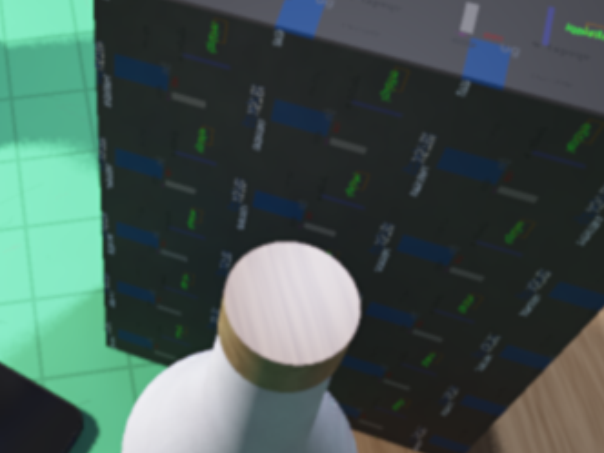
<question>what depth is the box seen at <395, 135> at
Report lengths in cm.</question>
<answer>around 32.1 cm</answer>
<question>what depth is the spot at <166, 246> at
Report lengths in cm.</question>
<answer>around 41.9 cm</answer>
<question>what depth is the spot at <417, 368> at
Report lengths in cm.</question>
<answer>around 45.1 cm</answer>
